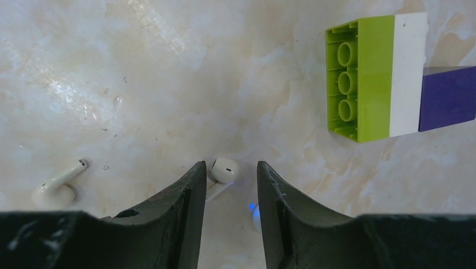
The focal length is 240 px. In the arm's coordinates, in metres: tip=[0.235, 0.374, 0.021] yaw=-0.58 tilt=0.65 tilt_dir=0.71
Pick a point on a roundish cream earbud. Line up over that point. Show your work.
Roundish cream earbud: pixel (53, 195)
Going straight down, the gripper lands at: (230, 166)
Error right in the picture ≈ -0.099 m
Error up in the picture ≈ -0.009 m
Picture right, in the arm's axes = (cos(yaw), sin(yaw)) = (cos(-0.58), sin(-0.58)) = (0.836, -0.548)
Picture up, in the arm's axes = (-sin(yaw), cos(yaw)) = (0.548, 0.836)
Move = error right × picture right + error up × picture up = -0.099 × (0.836, -0.548) + (-0.009) × (0.548, 0.836) = (-0.088, 0.047) m
New position = tip + move = (0.235, 0.374) + (-0.088, 0.047) = (0.147, 0.421) m
Distance to move = √((-0.088)² + 0.047²) = 0.100 m
Lined up to begin with (within 0.02 m)? 0.100 ≥ 0.02, so no
